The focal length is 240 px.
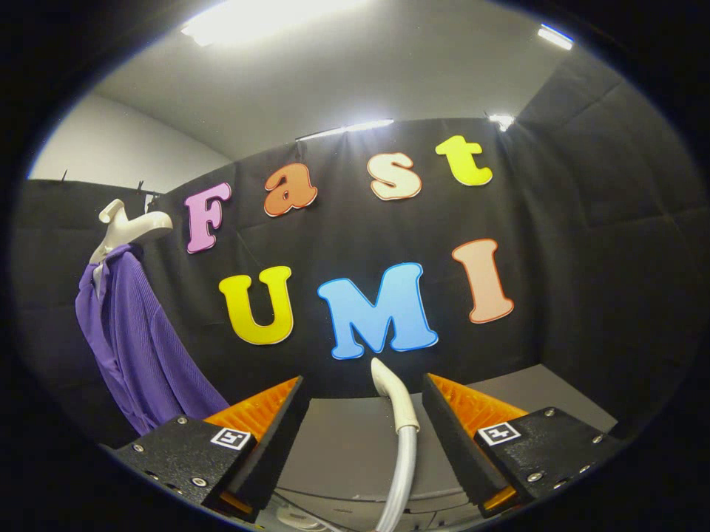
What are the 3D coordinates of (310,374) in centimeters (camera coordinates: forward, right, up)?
(74.7, -15.4, -42.5)

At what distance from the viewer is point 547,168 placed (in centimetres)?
55.8

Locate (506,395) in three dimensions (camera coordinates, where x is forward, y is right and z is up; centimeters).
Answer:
(31.5, 27.5, -26.9)

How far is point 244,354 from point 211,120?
2.94 meters

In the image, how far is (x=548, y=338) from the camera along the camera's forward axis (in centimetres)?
55.8

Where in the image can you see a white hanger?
(129,227)

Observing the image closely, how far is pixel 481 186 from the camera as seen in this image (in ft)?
2.36

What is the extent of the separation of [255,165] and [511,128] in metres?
1.09

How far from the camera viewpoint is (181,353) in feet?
0.93

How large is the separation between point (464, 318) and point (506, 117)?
0.94m

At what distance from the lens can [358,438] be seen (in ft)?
0.98

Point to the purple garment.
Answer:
[132,347]

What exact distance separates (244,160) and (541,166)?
1.21 meters

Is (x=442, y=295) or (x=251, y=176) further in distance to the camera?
(x=251, y=176)

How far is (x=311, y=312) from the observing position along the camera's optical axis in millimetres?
789

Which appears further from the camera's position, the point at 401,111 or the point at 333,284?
the point at 401,111

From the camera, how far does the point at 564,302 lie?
535mm

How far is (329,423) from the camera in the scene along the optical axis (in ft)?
1.17

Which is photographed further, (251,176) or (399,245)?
(251,176)
